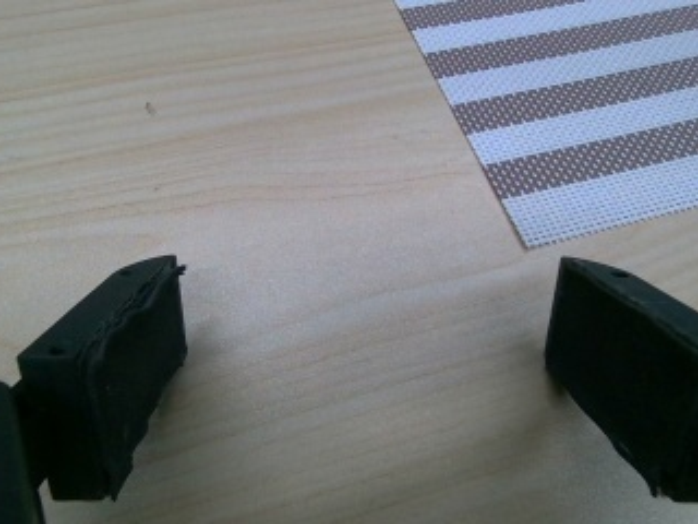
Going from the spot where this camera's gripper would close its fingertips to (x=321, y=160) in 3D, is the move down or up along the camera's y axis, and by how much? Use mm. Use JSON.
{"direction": "up", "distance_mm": 35}

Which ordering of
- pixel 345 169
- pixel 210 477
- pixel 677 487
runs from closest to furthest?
1. pixel 677 487
2. pixel 210 477
3. pixel 345 169

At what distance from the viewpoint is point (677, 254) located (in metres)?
0.12

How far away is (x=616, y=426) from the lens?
73 millimetres

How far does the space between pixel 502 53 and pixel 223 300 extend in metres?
0.12

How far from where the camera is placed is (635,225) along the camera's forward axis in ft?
0.40

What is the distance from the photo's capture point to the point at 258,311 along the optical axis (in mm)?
106

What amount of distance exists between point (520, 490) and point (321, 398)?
0.04m

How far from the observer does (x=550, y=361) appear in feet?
0.33

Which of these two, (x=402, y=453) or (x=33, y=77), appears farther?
(x=33, y=77)

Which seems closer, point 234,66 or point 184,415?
point 184,415

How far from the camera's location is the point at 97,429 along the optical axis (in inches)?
2.38

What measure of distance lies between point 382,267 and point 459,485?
4.8cm

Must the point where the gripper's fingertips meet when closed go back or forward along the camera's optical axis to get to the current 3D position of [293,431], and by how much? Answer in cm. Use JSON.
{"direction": "back", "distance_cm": 2.0}

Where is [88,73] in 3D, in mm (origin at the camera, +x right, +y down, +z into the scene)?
(-79, -57, 140)

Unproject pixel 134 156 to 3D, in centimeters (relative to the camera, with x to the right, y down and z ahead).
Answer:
(-5.8, -2.9, 12.5)

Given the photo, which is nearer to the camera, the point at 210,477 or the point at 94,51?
the point at 210,477

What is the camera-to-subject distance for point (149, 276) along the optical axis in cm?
7.9

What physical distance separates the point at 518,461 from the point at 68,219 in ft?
0.38

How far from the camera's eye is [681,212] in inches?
4.84

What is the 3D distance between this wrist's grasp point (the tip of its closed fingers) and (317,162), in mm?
38

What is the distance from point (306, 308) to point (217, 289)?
0.02 m

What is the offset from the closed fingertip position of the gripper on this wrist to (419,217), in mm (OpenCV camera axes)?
(13, -19, 6)

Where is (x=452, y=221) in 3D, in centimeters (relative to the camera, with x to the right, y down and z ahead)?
(2.6, -1.0, 11.9)

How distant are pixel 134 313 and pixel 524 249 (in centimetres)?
8.8

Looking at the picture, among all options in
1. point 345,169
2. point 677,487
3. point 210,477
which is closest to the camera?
point 677,487

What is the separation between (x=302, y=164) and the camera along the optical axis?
0.13 meters
